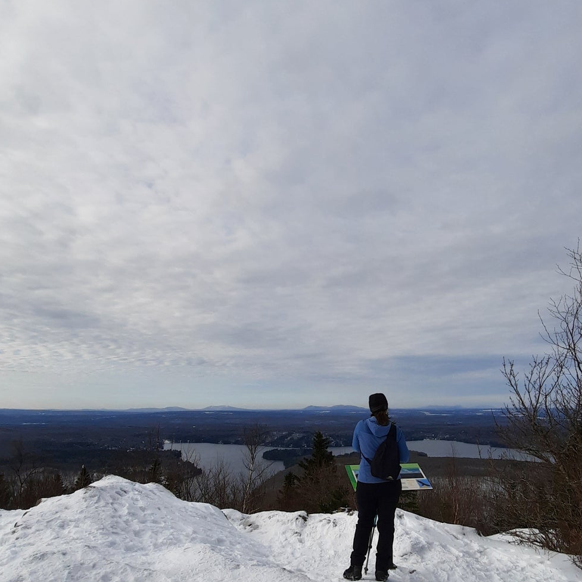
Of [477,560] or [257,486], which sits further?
[257,486]

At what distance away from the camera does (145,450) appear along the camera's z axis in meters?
36.1

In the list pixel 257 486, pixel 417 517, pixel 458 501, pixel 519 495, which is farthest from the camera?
pixel 257 486

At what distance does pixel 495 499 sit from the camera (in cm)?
1386

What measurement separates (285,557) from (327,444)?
3055 cm

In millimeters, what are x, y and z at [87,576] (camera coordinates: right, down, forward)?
(-1966, 2834, 4260)

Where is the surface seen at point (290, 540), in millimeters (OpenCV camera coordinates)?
(14, 4356, 7116)

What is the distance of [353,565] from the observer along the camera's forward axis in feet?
15.3

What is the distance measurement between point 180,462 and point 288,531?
99.5ft

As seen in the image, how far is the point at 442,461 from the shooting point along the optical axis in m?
40.5

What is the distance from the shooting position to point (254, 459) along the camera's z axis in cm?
2756

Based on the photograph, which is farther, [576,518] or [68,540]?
[576,518]

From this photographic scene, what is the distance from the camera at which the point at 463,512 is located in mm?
24279

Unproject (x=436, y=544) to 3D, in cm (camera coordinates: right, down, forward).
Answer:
(223, 390, 601)

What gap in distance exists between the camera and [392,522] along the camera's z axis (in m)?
4.62

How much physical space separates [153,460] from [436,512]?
19468mm

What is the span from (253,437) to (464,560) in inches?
973

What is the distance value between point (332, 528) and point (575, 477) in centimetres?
426

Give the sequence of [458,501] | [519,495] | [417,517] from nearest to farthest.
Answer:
1. [417,517]
2. [519,495]
3. [458,501]

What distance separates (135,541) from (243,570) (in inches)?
82.5

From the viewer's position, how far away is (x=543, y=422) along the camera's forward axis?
909 centimetres

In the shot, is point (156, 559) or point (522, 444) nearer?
point (156, 559)

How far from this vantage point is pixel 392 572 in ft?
16.5
